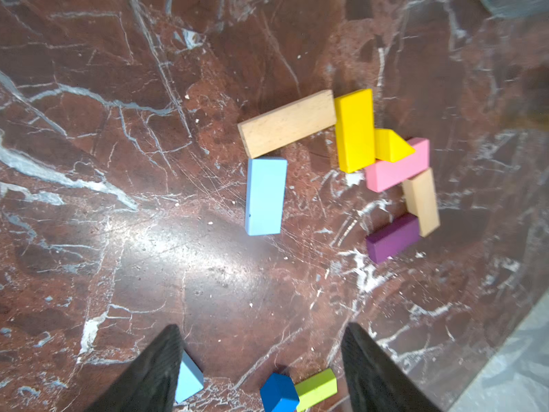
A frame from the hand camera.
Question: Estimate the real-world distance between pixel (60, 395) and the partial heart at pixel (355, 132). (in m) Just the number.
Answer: 0.341

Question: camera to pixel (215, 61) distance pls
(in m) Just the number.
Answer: 0.158

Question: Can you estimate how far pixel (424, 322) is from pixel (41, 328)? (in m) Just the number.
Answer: 0.467

